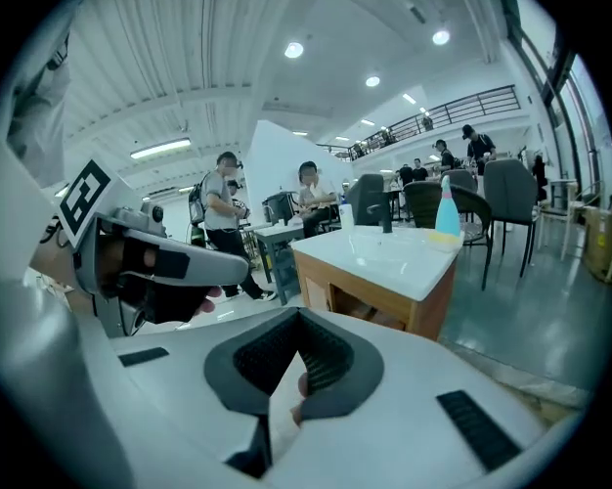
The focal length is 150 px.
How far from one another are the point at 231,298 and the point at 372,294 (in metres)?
1.89

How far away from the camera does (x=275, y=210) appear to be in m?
2.86

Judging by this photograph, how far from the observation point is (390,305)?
0.28 meters

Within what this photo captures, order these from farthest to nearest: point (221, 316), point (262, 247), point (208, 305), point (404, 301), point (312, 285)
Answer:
point (262, 247) → point (221, 316) → point (312, 285) → point (404, 301) → point (208, 305)

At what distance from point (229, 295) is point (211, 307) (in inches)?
78.37

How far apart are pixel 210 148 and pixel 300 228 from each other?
3.34 m

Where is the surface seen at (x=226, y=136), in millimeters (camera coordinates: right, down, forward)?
(-1740, -2358, 2500)

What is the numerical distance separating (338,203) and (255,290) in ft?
4.77

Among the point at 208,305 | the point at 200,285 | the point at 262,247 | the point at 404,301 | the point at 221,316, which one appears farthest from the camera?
the point at 262,247

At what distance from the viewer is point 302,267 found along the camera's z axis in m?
0.69

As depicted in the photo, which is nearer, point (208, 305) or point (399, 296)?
point (208, 305)

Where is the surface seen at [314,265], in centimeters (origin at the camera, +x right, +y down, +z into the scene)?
(3.3, 8.2, 57.2)

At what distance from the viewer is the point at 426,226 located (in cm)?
70.3

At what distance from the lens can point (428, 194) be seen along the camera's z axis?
58.2cm

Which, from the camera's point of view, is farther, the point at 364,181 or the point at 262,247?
the point at 262,247

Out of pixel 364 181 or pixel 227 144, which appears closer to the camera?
pixel 364 181

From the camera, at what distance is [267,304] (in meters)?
1.53

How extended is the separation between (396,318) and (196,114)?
128.14 inches

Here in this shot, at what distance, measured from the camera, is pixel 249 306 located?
1.53m

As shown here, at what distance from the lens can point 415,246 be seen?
15.27 inches

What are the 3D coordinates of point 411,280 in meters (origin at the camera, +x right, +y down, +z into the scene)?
(0.200, 0.070, 0.245)

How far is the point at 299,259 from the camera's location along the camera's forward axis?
69.9 cm

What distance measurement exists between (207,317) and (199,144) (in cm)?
346.2
